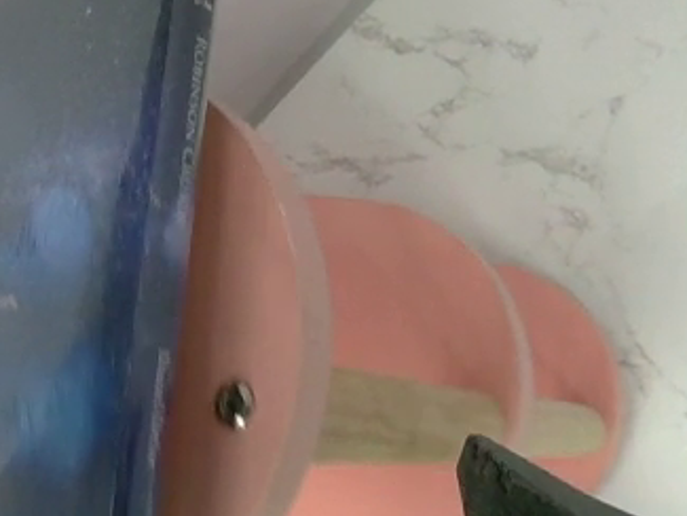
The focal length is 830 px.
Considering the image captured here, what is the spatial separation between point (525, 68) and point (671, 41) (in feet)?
0.291

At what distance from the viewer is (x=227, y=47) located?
25.75 inches

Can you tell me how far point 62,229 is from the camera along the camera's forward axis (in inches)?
8.09

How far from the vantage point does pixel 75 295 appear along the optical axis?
198 millimetres

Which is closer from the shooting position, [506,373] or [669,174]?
[506,373]

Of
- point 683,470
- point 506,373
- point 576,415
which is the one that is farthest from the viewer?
point 683,470

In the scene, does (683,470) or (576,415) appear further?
(683,470)

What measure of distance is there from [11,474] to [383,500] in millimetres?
202

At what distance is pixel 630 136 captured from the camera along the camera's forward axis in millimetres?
547

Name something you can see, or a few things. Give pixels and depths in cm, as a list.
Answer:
- dark blue book [17, 356]: 20.4 cm

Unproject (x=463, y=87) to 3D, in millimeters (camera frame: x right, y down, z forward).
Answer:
(82, -118, 611)

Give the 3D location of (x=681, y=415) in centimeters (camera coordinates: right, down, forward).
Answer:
(19.2, 9.2, 49.7)

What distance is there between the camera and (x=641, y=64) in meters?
0.554

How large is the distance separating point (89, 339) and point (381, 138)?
1.526 feet

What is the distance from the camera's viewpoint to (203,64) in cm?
21.3

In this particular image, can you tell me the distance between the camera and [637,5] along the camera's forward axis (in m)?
0.563

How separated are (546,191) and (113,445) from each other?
16.98 inches

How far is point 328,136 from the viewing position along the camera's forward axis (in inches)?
26.07
